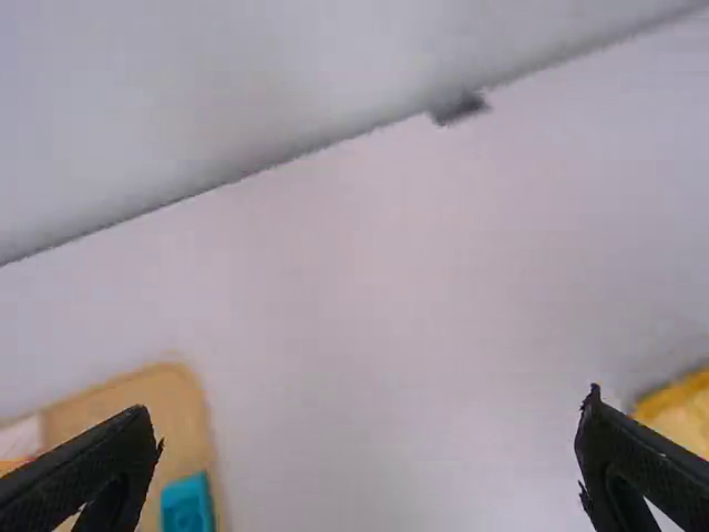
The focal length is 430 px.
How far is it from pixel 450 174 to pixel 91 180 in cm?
37.0

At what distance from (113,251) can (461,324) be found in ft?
1.183

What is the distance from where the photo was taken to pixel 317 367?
0.373 m

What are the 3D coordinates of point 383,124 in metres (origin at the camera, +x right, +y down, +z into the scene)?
(0.024, -0.175, 0.520)

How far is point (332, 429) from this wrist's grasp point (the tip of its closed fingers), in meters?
0.272

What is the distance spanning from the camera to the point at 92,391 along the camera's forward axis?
1.226 ft

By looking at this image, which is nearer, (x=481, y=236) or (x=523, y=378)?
(x=523, y=378)

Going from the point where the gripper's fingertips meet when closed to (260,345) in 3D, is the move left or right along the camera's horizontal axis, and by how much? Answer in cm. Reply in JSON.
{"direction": "left", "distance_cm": 9.3}

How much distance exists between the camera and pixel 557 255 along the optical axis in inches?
15.75

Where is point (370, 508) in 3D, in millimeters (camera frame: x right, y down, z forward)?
(5, 178, 321)

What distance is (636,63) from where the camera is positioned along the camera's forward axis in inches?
19.79

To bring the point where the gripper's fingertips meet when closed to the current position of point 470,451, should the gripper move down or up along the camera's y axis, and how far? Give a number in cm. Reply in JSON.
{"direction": "down", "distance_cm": 10.6}

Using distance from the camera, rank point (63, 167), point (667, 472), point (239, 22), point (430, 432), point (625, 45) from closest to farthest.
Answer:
point (667, 472) < point (430, 432) < point (239, 22) < point (63, 167) < point (625, 45)

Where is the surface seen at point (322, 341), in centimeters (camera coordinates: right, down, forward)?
(-3.6, 6.3, 38.3)

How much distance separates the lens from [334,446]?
34.3 centimetres

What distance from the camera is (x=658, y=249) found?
39.3 centimetres

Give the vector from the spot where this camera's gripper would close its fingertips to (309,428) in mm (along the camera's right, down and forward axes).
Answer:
(-45, 94, 256)

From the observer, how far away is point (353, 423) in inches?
13.74

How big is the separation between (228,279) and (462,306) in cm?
22.3

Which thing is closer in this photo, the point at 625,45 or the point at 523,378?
the point at 523,378

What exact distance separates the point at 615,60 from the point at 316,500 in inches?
22.42

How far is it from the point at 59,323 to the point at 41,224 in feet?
0.394

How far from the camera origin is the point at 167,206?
1.550 ft

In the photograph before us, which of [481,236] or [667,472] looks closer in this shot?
[667,472]

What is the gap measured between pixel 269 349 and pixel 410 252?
159mm

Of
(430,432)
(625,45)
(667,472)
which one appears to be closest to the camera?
(667,472)

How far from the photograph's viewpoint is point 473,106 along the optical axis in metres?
0.496
